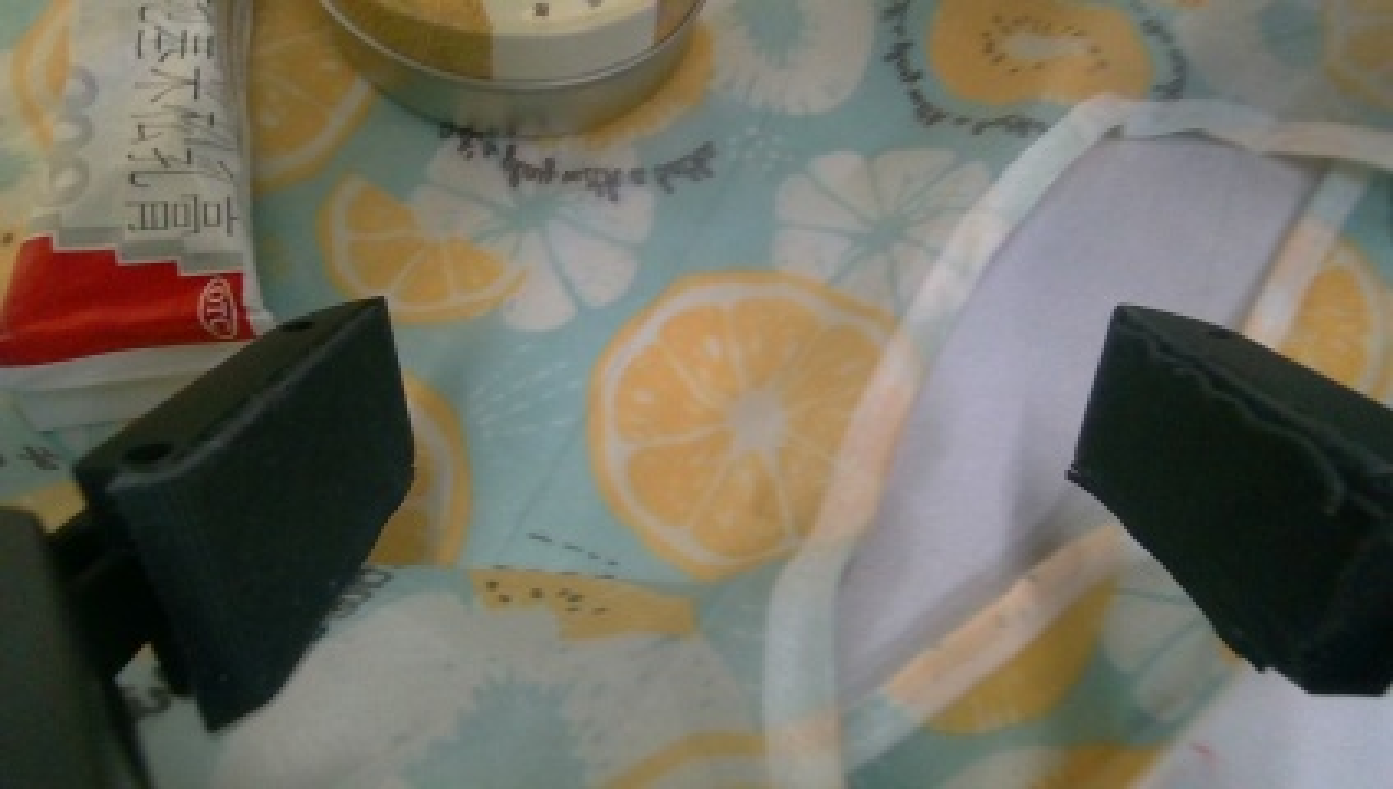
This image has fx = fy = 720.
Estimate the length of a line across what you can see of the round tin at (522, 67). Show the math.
Actual span ≈ 5.4 cm
Endpoints: (356, 67), (675, 67)
Span in pixels = 675 − 356 = 319 px
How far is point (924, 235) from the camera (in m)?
0.13
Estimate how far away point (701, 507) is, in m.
0.11
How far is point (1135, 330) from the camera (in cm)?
8.2
